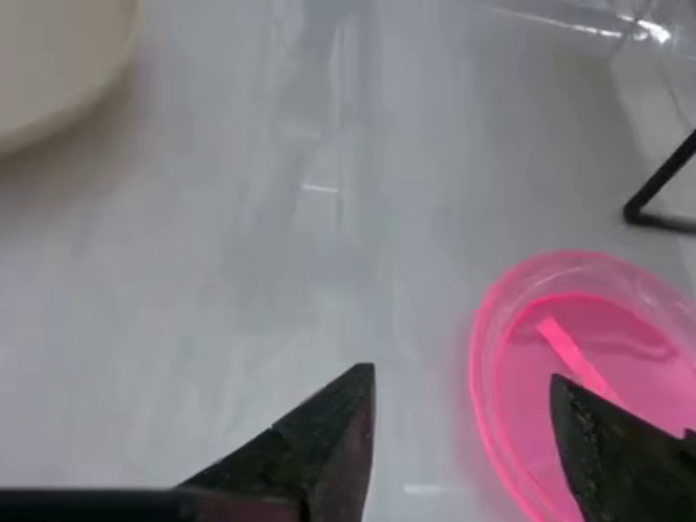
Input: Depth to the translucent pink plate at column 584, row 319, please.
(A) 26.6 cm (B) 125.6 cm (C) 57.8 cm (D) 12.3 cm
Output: (A)
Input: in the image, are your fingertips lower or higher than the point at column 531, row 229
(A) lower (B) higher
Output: (A)
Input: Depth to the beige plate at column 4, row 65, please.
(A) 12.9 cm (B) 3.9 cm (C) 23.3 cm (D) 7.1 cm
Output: (C)
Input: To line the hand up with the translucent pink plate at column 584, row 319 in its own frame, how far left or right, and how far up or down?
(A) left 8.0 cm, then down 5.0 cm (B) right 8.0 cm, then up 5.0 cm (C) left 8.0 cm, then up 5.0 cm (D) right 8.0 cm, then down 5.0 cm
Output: (D)
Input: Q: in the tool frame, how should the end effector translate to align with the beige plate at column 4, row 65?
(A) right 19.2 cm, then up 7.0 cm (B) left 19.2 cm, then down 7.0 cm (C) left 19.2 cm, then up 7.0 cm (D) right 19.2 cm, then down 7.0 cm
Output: (C)
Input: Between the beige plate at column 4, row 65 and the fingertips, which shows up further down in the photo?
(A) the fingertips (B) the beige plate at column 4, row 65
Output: (A)
